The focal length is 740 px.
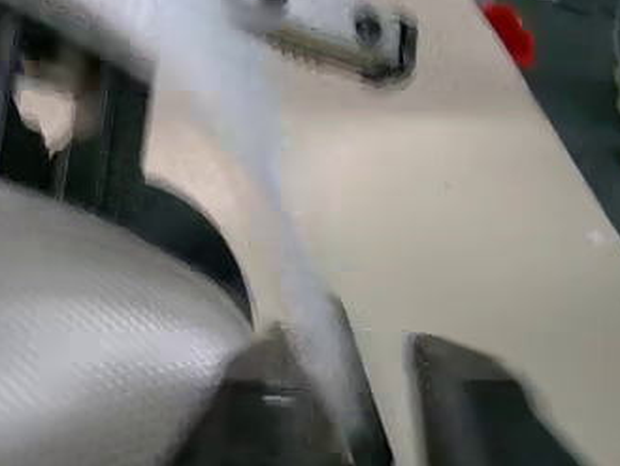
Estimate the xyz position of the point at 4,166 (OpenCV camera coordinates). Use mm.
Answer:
(-46, -10, 111)

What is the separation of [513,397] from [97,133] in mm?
74

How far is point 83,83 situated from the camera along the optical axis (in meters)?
0.122

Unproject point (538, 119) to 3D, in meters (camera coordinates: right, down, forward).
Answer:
(0.077, -0.038, 0.258)

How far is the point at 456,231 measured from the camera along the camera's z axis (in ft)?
0.689

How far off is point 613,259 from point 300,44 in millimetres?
136

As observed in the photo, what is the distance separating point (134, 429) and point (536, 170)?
0.626 feet

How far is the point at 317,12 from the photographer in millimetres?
123

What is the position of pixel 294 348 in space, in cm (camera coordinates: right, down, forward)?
(-0.2, 1.4, 9.2)

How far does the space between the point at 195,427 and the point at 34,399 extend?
1.8 cm

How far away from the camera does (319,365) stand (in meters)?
0.097

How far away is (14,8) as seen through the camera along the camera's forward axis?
111 millimetres

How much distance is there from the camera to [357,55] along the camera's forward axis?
0.127 meters

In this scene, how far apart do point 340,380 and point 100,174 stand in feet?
0.165

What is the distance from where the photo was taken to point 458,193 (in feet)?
0.726

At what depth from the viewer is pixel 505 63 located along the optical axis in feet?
0.914

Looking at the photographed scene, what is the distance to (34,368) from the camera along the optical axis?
8.0 centimetres
